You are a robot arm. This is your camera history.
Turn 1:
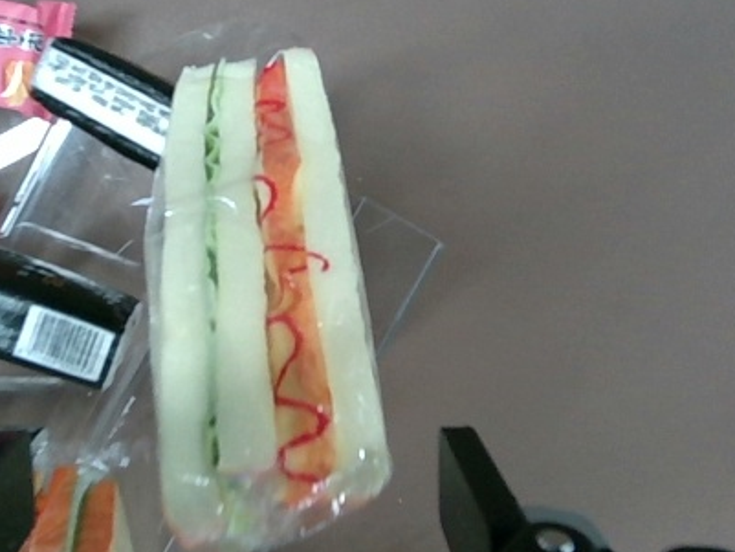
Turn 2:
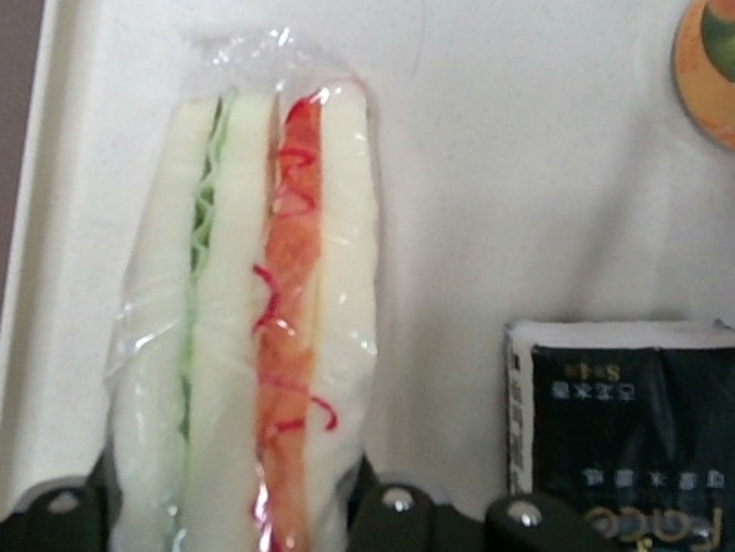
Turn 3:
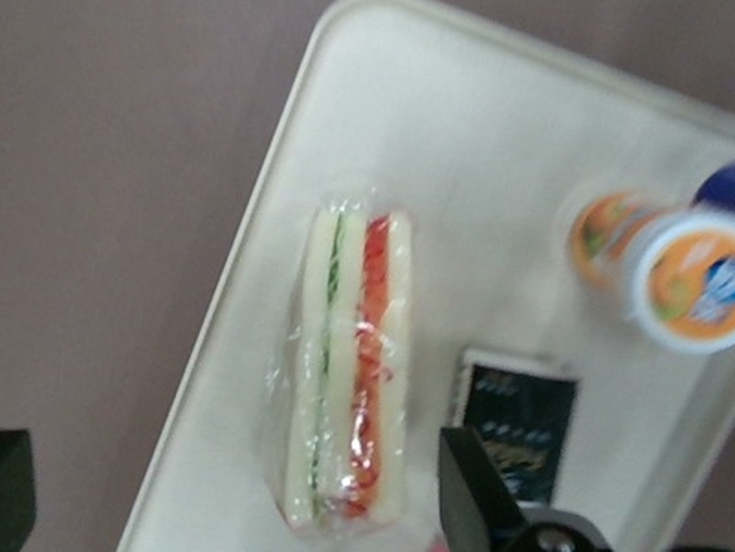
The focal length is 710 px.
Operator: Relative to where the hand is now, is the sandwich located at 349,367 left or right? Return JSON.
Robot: {"result": "right"}
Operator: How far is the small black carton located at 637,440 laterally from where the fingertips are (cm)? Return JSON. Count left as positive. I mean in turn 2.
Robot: {"left_cm": -8.7}
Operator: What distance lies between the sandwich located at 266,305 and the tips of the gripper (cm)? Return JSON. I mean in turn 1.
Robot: {"result_cm": 3.5}
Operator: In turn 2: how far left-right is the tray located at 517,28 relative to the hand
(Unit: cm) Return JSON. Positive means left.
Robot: {"left_cm": -6.7}
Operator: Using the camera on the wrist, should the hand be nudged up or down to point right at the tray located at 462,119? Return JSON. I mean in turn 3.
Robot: {"result": "up"}
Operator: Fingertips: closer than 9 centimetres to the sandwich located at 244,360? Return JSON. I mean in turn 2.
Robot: {"result": true}
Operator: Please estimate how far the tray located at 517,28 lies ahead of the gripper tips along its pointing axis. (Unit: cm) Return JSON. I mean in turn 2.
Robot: {"result_cm": 3.4}
